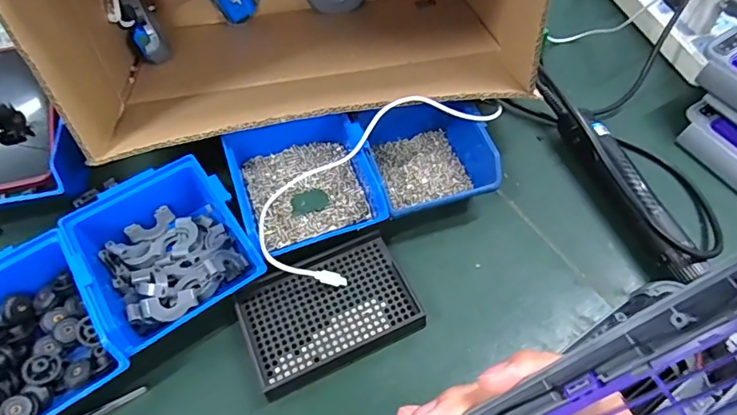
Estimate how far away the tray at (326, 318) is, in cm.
39.9
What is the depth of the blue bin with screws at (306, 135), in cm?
44.0
